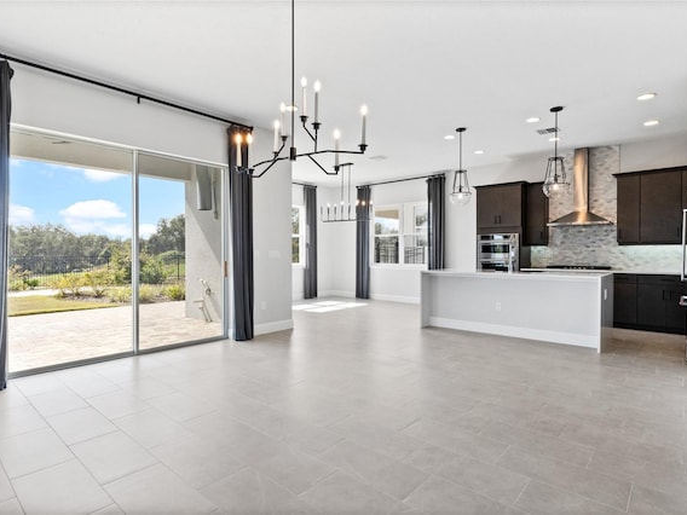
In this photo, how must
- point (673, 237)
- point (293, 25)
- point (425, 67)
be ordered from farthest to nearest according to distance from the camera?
point (673, 237)
point (425, 67)
point (293, 25)

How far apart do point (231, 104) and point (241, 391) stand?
11.3 ft

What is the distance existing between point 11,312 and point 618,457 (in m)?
5.20

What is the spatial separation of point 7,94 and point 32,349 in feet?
8.20

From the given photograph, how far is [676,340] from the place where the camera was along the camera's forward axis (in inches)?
231

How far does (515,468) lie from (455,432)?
52cm

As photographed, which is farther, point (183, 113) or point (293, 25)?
point (183, 113)

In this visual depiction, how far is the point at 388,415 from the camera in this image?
314 cm

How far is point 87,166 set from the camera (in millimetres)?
4548

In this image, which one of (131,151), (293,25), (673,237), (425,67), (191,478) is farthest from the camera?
(673,237)

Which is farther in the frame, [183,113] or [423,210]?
[423,210]

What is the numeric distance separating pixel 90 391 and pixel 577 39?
5190 mm

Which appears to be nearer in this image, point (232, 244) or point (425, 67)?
point (425, 67)

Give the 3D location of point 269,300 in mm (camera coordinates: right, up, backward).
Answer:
(-1115, -642, -6219)

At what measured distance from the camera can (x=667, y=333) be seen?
6309mm

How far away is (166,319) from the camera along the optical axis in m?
5.28

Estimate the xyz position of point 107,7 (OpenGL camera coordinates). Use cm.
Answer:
(-177, 187, -309)

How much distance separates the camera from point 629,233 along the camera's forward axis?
6.79 m

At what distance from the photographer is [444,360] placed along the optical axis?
4.68m

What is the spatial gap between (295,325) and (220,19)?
4626 mm

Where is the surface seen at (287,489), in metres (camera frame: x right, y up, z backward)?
(-0.29, -1.20, -2.16)

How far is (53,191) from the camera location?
4.30m

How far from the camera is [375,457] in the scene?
249 centimetres
